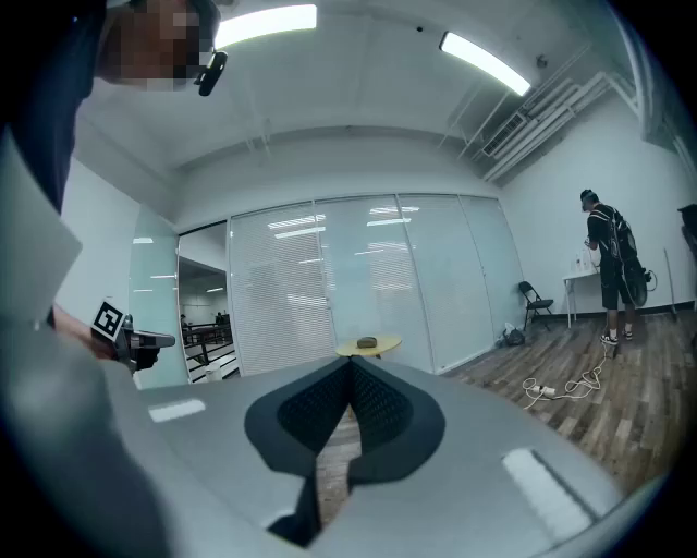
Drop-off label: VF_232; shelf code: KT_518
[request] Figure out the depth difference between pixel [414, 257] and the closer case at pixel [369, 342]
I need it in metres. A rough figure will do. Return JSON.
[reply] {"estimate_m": 0.7}
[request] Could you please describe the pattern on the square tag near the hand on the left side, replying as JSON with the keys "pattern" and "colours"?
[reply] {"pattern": "blocky square marker, like a printed code", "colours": ["black", "white"]}
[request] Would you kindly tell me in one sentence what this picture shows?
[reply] A fisheye view past a dark two-jawed gripper shows a room with frosted glass partitions, a small yellow table, a person standing at a white table on the right, and another person close by on the left.
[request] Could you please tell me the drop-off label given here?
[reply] VF_232
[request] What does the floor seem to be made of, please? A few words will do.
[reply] Wood or wood-look planks
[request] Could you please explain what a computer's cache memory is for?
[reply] It keeps frequently used data close to the processor so that it can be reached more quickly.
